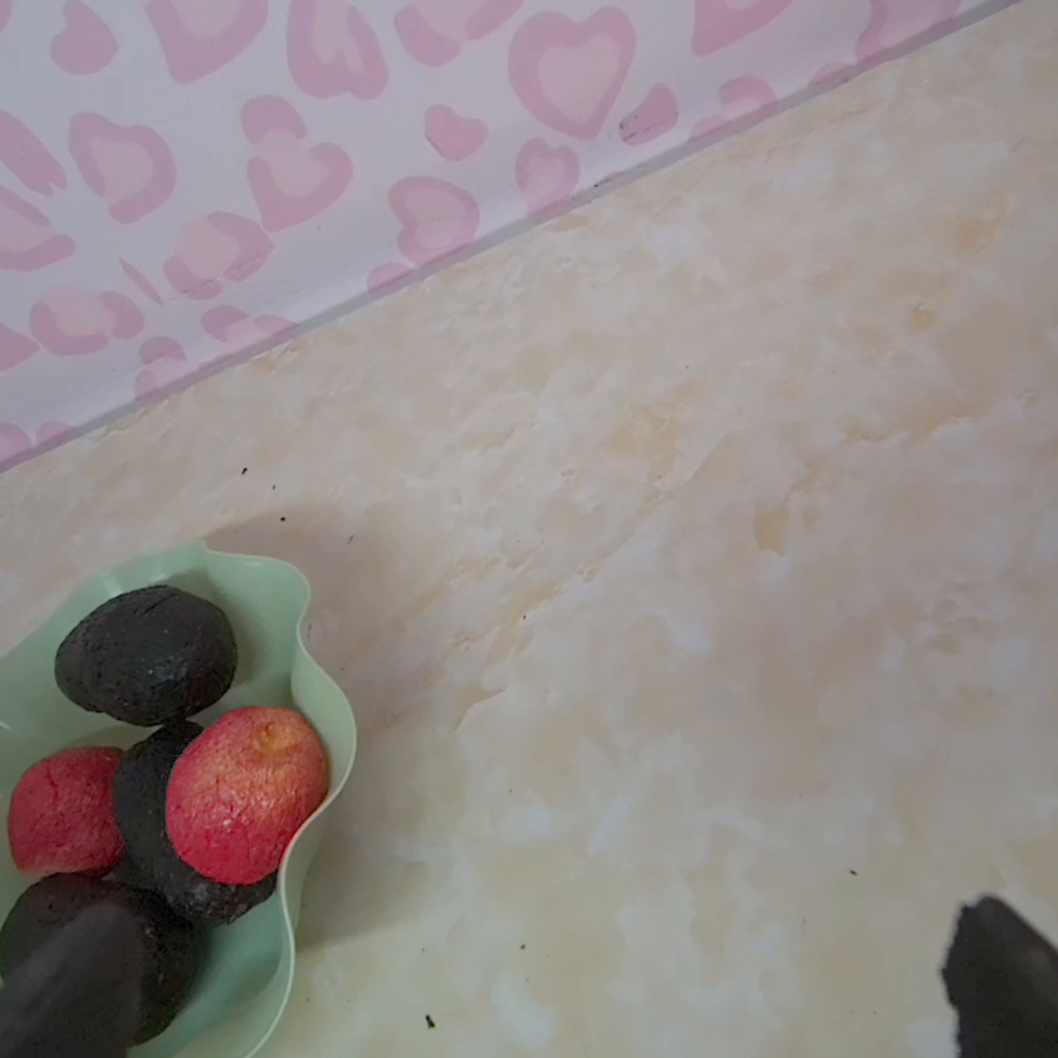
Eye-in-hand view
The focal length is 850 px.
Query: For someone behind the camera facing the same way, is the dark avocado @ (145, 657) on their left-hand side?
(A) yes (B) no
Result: A
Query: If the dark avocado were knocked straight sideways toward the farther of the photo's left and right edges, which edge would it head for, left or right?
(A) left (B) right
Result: B
